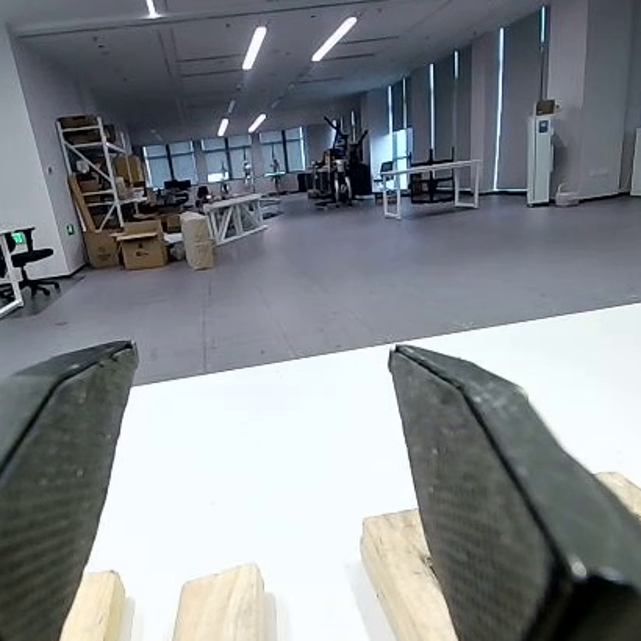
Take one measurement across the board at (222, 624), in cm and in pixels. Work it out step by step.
Physical size ≈ 3.7 cm
Edges: (175, 624), (263, 624)
Size in pixels = 263 - 175 = 88 px
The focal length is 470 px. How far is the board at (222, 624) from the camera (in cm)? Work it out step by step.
Distance from the camera = focal length · physical size / size in pixels = 470 · 3.7 / 88 = 19.8 cm
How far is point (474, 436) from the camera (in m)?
0.07
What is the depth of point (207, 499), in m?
0.30
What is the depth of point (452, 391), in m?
0.07
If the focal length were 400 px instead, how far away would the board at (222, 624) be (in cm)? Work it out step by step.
Distance from the camera = focal length · physical size / size in pixels = 400 · 3.7 / 88 = 16.8 cm
